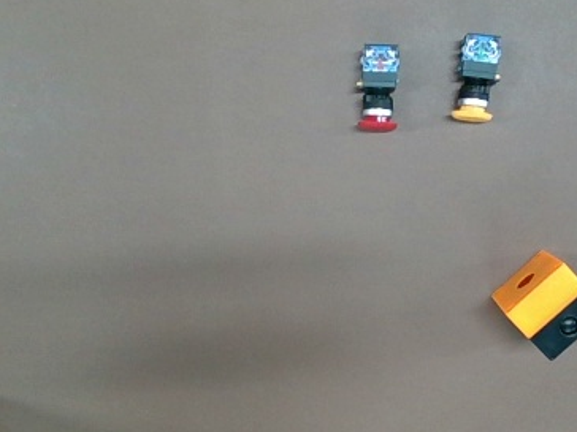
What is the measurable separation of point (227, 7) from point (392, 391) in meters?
0.428

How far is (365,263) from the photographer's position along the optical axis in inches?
24.84

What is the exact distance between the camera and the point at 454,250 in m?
0.617

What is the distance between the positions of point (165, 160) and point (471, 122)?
1.016 ft

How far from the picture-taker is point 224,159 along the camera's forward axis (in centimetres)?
63.7

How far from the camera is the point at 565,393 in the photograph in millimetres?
618

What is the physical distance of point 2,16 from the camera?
64.9 cm

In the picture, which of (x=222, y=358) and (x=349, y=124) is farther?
(x=222, y=358)

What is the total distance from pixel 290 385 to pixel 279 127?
27.4 cm

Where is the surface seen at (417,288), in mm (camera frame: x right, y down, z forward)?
(135, 76, 627)

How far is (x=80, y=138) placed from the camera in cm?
65.4

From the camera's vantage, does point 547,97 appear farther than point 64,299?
No

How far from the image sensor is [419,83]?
0.602 m

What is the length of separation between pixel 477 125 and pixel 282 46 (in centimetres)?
20.7

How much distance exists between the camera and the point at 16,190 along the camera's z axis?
66.9 cm

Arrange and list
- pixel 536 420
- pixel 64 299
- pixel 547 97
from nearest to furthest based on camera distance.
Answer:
pixel 547 97 < pixel 536 420 < pixel 64 299

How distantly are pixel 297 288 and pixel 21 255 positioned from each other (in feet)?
0.963

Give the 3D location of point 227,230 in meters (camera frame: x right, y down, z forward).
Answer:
(-0.061, 0.015, 0.646)

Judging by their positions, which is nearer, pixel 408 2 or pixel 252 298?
pixel 408 2

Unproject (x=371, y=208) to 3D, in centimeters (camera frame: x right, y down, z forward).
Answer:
(8.5, -0.8, 62.3)

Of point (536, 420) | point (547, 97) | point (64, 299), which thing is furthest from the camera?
point (64, 299)

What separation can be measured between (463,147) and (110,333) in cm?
42.0

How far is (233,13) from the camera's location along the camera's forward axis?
0.618m
